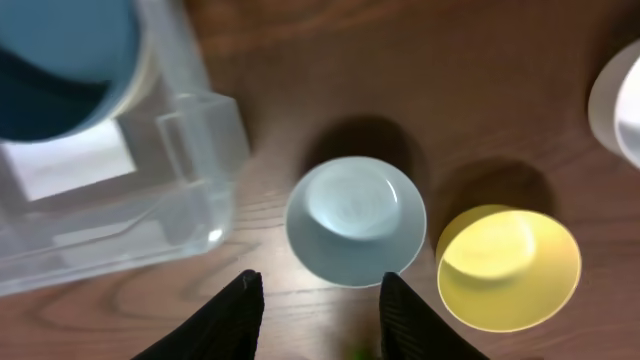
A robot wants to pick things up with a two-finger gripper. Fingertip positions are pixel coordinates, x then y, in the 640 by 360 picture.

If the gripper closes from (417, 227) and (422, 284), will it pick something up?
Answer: No

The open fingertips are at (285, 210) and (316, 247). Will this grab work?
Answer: No

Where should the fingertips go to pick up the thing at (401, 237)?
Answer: [[359, 234], [365, 289]]

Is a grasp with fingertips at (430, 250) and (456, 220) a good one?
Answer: No

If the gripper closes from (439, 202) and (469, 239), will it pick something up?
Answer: Yes

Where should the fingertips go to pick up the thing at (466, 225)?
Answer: [[439, 201], [472, 237]]

